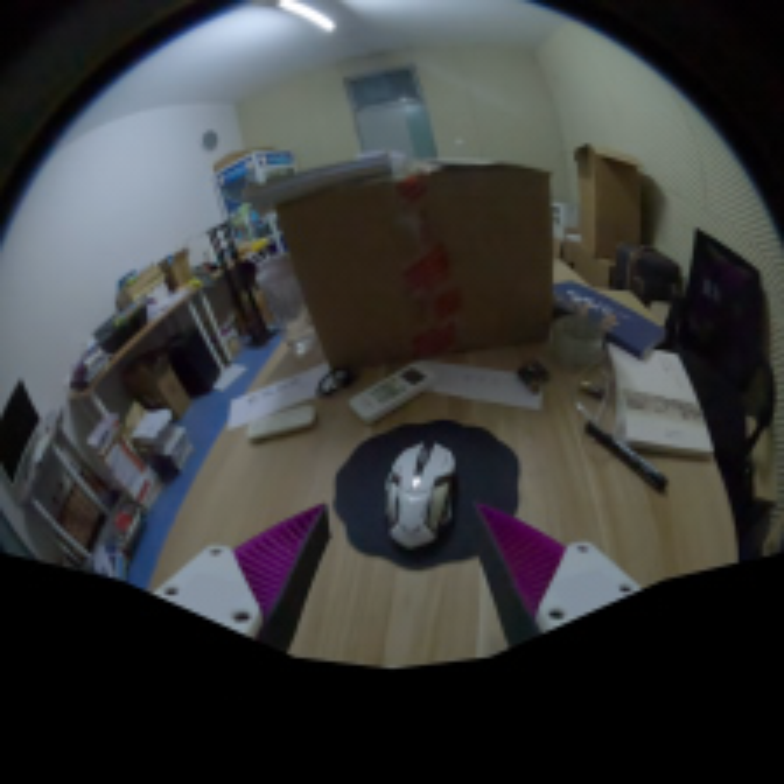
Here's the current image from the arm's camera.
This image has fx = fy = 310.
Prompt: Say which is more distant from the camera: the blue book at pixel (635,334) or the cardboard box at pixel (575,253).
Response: The cardboard box

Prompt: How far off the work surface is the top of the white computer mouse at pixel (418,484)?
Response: 4.4 cm

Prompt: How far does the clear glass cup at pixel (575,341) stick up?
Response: 4.7 cm

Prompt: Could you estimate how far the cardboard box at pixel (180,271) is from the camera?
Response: 181.6 cm

